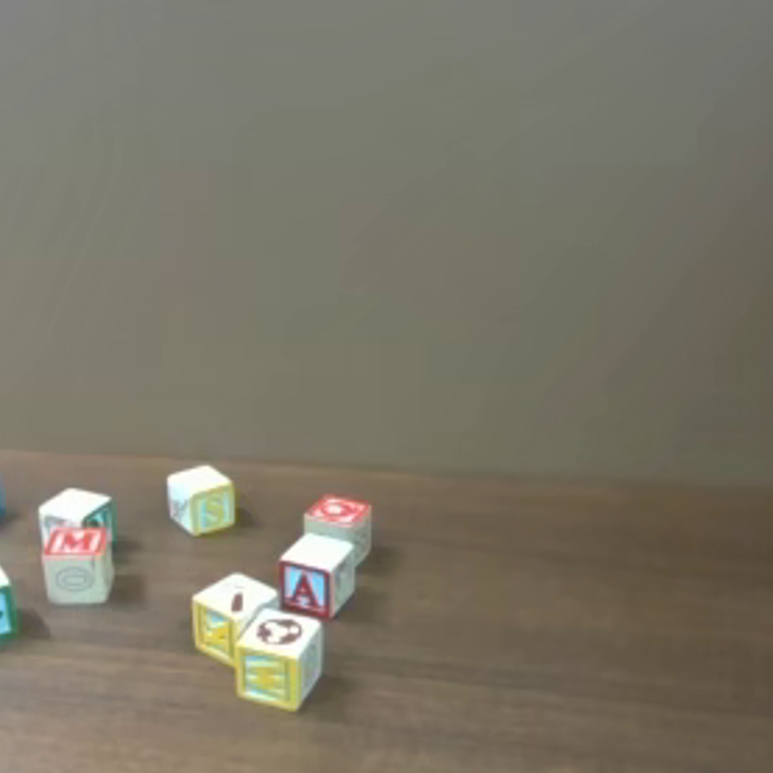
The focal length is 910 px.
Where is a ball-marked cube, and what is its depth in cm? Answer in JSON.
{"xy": [280, 640], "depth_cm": 39.8}
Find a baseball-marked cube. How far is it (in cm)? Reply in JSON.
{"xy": [224, 604], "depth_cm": 42.5}
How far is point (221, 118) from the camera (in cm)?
55.8
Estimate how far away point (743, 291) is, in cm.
56.3
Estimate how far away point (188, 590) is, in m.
0.491
